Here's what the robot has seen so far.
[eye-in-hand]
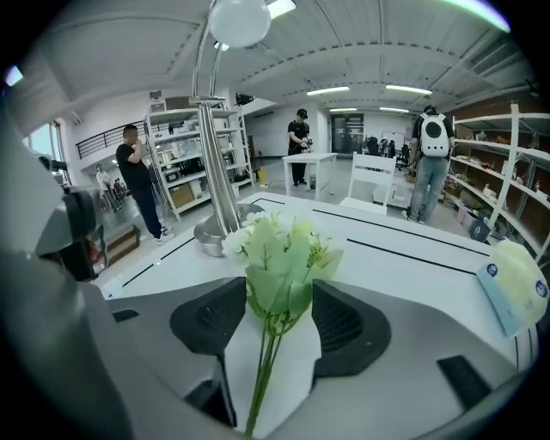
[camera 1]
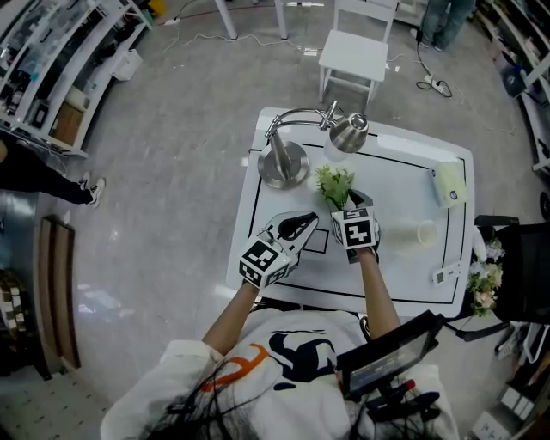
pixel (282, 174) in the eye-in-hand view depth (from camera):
3.93m.
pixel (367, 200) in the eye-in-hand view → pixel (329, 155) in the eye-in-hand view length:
1.10m.
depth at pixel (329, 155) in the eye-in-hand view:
1.69m.
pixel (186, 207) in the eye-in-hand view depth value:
2.17m.
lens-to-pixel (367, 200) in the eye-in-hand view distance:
2.04m.
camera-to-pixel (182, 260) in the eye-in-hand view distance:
0.19m.
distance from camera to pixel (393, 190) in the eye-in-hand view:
1.55m.
